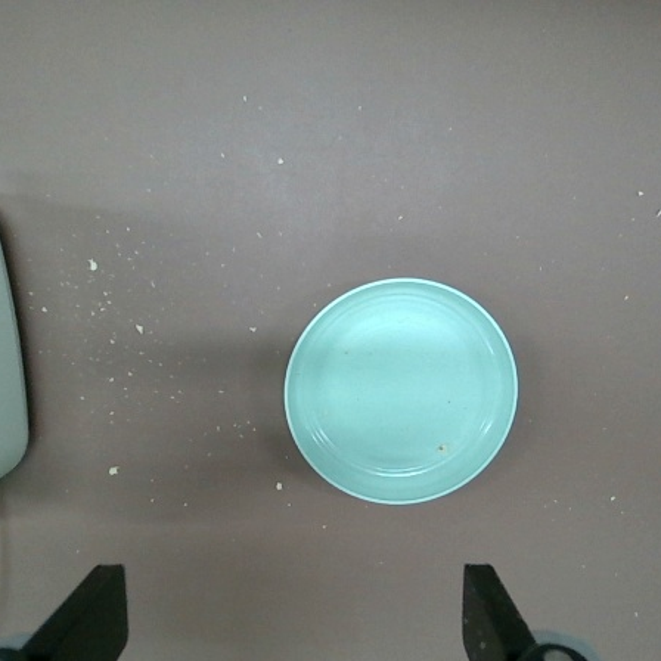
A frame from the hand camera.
<question>Is the mint-green plate at pixel (402, 379) left or right of the gripper, and by how much? Use a full sentence.</question>
<answer>The left-right offset of the mint-green plate at pixel (402, 379) with respect to the end effector is 2.8 inches to the right.</answer>
<question>I'd like the distance from the camera to the mint-green plate at pixel (402, 379). Use a full sentence.</question>
<answer>The camera sees the mint-green plate at pixel (402, 379) at a depth of 19.8 inches.</answer>
<question>For the gripper to line up with the mint-green plate at pixel (402, 379), what vertical move in the gripper frame is needed? Use a full sentence.</question>
<answer>According to the wrist camera, the mint-green plate at pixel (402, 379) sits relative to the claw's center line at 0.6 inches up.</answer>
